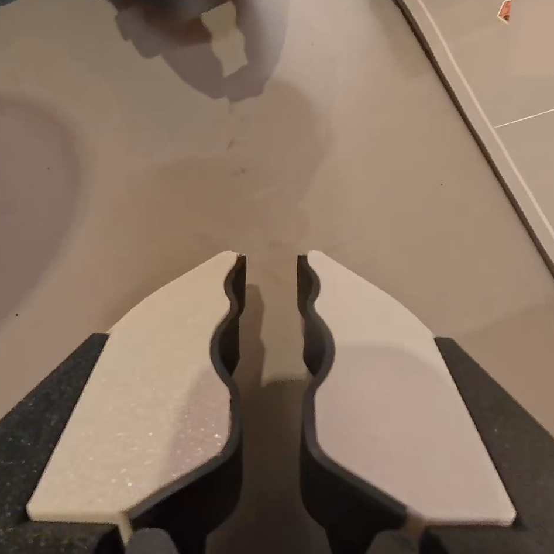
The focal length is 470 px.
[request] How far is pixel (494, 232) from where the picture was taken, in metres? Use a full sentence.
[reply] The distance from the camera to pixel (494, 232) is 0.170 metres.
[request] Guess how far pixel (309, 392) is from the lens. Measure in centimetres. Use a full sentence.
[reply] The depth of pixel (309, 392) is 8.1 centimetres.
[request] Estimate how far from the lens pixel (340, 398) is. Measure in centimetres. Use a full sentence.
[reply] Seen from the camera, pixel (340, 398) lies at a depth of 8.1 centimetres.
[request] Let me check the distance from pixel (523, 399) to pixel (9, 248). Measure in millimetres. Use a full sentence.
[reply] The actual distance between pixel (523, 399) and pixel (9, 248) is close to 211 millimetres.
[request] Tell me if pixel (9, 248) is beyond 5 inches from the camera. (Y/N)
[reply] Y
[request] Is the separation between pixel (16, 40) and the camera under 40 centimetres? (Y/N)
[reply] Y
